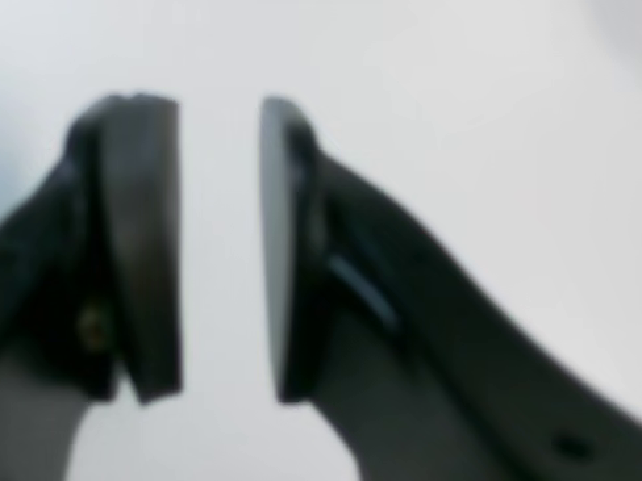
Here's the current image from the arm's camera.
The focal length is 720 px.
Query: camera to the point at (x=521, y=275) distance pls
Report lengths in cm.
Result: approximately 22.4 cm
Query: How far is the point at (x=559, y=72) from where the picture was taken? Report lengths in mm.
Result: approximately 234 mm
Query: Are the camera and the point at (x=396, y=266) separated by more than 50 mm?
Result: yep
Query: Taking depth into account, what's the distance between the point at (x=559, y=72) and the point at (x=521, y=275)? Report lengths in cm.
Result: approximately 6.5 cm
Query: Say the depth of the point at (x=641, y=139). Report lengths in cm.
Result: approximately 23.5 cm
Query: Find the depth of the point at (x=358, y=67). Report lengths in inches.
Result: approximately 8.8 in
